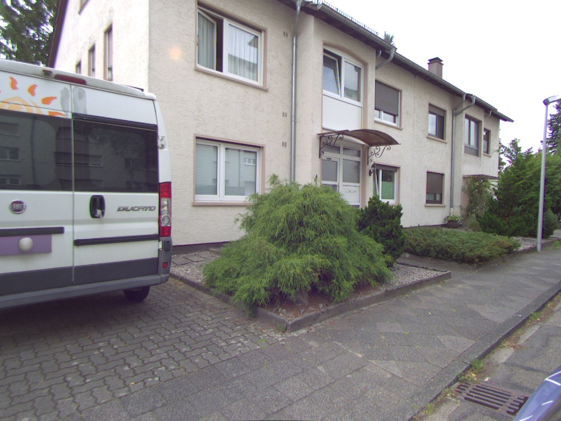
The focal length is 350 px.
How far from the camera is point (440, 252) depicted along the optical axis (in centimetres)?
796

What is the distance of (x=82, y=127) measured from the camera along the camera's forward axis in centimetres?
336

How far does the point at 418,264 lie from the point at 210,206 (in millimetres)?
4702

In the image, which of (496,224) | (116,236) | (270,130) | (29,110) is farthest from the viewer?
(496,224)

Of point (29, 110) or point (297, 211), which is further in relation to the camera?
point (297, 211)

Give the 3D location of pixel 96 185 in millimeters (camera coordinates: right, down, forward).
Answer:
(-1834, -240, 3444)

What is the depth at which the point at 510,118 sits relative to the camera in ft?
66.4

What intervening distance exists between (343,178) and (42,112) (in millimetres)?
8764

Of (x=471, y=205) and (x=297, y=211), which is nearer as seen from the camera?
(x=297, y=211)

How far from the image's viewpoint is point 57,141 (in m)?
3.18

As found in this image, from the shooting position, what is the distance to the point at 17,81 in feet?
10.1

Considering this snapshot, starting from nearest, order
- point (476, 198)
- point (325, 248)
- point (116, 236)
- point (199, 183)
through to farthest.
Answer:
point (116, 236)
point (325, 248)
point (199, 183)
point (476, 198)

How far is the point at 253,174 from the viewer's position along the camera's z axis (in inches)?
341

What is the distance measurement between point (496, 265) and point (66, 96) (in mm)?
8554

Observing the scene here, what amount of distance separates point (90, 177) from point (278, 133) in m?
5.95

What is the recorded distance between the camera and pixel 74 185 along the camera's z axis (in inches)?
130

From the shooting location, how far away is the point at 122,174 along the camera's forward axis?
3582 millimetres

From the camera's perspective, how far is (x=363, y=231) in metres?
6.32

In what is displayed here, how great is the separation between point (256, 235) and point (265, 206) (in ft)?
2.10

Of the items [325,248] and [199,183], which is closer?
[325,248]

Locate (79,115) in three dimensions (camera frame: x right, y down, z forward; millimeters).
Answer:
(-1951, -885, 3352)

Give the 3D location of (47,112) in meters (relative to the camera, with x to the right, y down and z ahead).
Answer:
(-2.18, -0.88, 3.23)

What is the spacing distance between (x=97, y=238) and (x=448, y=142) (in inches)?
620
